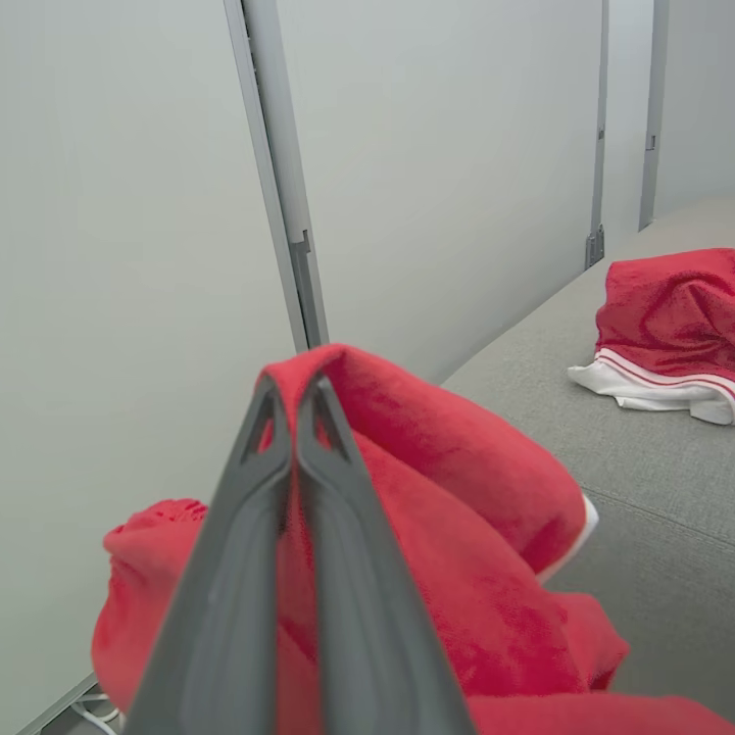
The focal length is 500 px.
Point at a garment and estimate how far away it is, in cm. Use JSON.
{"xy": [707, 312], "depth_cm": 42.2}
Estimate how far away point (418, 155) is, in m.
0.86
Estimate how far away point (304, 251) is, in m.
0.74
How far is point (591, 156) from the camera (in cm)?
135.8
